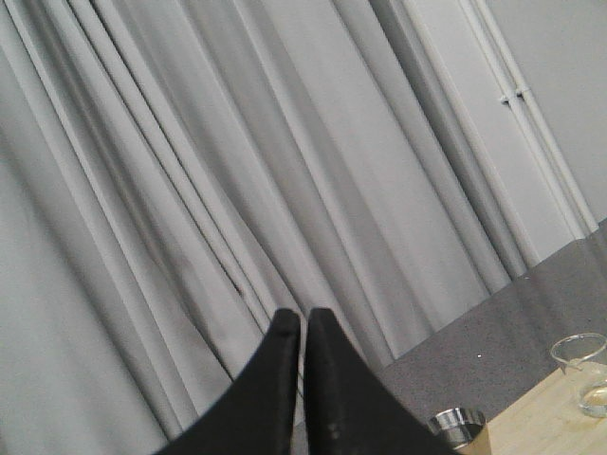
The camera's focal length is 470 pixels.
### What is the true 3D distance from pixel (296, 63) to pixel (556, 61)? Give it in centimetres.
around 57.4 centimetres

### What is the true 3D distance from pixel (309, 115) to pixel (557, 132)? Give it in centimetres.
around 55.9 centimetres

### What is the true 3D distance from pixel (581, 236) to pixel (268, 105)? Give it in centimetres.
around 72.1 centimetres

